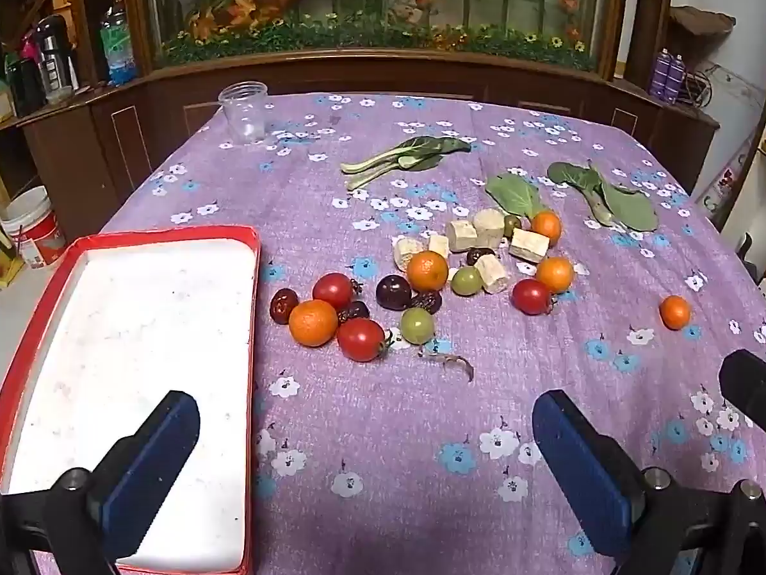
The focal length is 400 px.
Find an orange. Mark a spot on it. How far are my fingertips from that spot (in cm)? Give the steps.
Where the fingertips would meet: at (364, 382), depth ≈ 13.1 cm
Orange: at (312, 320), depth ≈ 28.2 cm
Forward = object depth - fingertip depth = 28.2 - 13.1 = 15.1 cm
Right of the fingertips ≈ -3.8 cm
Down from the fingertips ≈ -0.5 cm
Straight-line distance = √(forward² + right² + down²) = √(15.1² + (-3.8)² + (-0.5)²) = 15.6 cm
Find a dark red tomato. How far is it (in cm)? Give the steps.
Location: (361, 338)
Opposite edges: (341, 349), (382, 329)
Apparent size = √((382 - 341)² + (349 - 329)²) = 46 px
Actual size ≈ 3.2 cm
Distance = focal length × actual size / apparent size = 400 × 3.2 / 46 = 27.8 cm
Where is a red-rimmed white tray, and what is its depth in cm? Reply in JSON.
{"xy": [137, 315], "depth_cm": 30.4}
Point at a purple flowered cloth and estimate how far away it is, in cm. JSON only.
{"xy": [422, 555], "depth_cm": 18.3}
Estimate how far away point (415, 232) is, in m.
0.402
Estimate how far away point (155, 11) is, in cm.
109.2
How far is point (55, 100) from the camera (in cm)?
107.8
